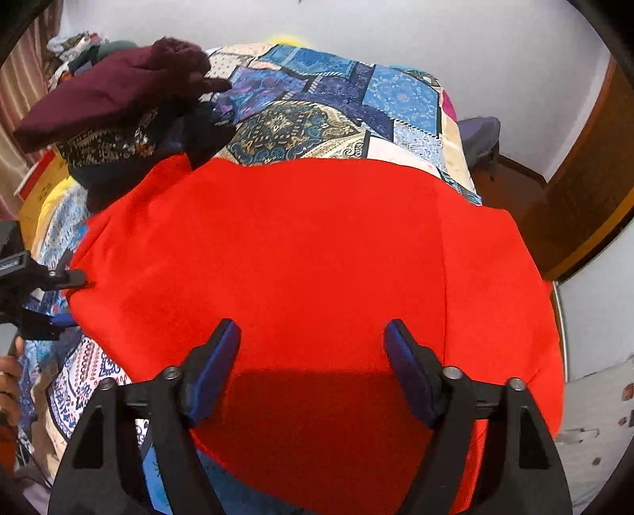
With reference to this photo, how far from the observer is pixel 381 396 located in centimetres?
10.1

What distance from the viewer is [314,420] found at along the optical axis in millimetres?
95

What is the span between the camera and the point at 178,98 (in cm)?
23.3

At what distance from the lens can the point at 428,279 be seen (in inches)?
5.63

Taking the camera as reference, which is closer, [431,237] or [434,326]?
[434,326]

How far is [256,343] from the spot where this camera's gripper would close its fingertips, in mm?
31

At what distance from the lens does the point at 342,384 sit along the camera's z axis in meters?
0.106

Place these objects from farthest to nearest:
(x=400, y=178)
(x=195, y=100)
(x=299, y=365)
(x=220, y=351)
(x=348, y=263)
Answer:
(x=195, y=100), (x=400, y=178), (x=348, y=263), (x=299, y=365), (x=220, y=351)

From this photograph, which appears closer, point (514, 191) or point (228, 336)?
point (228, 336)

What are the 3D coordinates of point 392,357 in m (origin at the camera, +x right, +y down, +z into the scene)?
(0.038, 0.043, 0.101)

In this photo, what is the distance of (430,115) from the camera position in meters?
0.465

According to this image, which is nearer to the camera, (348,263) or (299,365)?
(299,365)

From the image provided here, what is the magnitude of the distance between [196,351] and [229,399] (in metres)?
0.035

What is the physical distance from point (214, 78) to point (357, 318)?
36.6 centimetres

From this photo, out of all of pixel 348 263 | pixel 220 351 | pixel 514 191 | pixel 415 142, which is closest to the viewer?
pixel 220 351

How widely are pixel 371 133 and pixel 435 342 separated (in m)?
0.249

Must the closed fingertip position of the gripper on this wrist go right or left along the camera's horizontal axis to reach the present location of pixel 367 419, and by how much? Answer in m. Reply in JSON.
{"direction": "right", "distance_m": 0.026}

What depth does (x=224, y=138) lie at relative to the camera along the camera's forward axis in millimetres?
308

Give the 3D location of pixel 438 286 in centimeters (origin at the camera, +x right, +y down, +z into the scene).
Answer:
(8.2, 1.4, 13.9)

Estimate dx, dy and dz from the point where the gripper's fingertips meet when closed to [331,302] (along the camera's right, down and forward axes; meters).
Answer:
(0.011, -0.015, 0.005)

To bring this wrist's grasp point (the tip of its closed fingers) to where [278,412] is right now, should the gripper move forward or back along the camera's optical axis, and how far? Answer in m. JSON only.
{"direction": "back", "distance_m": 0.032}

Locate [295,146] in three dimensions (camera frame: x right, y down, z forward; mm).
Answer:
(-16, -138, 262)

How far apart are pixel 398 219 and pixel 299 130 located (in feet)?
0.598

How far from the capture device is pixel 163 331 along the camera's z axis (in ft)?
0.391

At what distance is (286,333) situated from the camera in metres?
0.124

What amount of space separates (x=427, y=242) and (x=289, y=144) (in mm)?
198

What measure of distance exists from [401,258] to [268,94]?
1.253 ft
